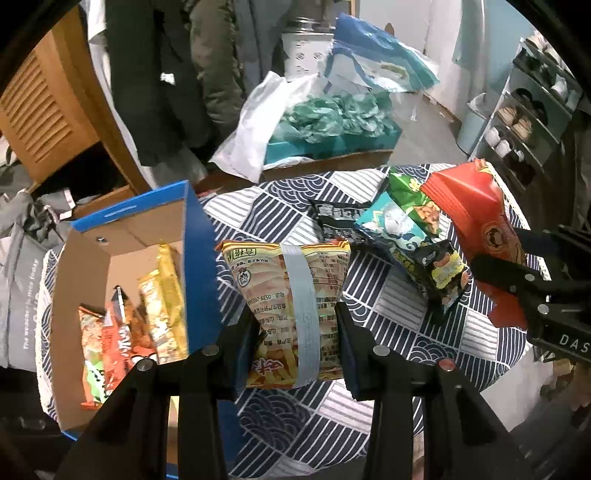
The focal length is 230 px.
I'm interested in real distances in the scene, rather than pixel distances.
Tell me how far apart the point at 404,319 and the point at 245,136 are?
1.406ft

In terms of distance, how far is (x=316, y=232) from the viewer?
317mm

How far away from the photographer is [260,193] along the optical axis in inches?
13.07

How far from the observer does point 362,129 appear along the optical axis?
40.5 cm

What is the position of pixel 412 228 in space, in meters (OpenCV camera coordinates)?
(0.170, -0.029, 0.294)

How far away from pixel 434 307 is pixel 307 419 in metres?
0.215

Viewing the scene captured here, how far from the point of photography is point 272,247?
11.0cm

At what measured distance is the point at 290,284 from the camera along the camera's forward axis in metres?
0.095

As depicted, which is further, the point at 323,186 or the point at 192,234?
the point at 323,186

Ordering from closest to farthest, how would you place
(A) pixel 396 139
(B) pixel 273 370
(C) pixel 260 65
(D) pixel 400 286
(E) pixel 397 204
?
(B) pixel 273 370 < (D) pixel 400 286 < (E) pixel 397 204 < (C) pixel 260 65 < (A) pixel 396 139

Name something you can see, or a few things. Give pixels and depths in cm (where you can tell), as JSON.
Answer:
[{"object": "wooden cabinet", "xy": [48, 111]}, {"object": "shoe rack", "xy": [532, 111]}, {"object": "patterned tablecloth", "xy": [406, 307], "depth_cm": 27.3}, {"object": "blue bag", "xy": [377, 55]}, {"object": "white plastic bag", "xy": [251, 129], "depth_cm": 40.7}, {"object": "blue cardboard box", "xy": [200, 259], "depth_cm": 23.2}]

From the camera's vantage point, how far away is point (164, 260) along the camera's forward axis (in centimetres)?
26.3

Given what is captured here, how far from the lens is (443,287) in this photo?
0.799 ft

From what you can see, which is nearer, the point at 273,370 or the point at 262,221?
the point at 273,370

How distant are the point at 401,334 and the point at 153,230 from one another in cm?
37.0

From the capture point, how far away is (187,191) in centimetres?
22.2

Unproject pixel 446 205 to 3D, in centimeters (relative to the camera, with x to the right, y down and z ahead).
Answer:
(8.6, -2.5, 10.6)

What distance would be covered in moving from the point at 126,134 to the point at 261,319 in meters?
0.635
